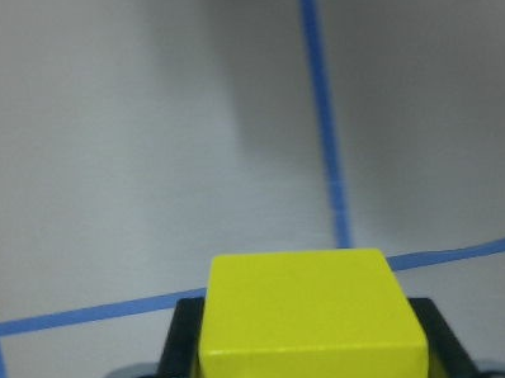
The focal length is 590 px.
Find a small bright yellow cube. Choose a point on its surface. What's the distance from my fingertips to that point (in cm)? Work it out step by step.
Where the fingertips would meet: at (304, 330), depth: about 16.0 cm
Small bright yellow cube: at (312, 335), depth: about 13.2 cm
Ahead = object depth - fingertip depth = 13.2 - 16.0 = -2.8 cm
Right of the fingertips: about 0.0 cm
Down from the fingertips: about -0.9 cm
Distance = sqrt(ahead^2 + right^2 + down^2) = sqrt((-2.8)^2 + 0.0^2 + (-0.9)^2) = 2.9 cm
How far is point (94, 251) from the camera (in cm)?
37.4
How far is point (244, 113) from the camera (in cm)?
36.0
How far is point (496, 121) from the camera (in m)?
0.359
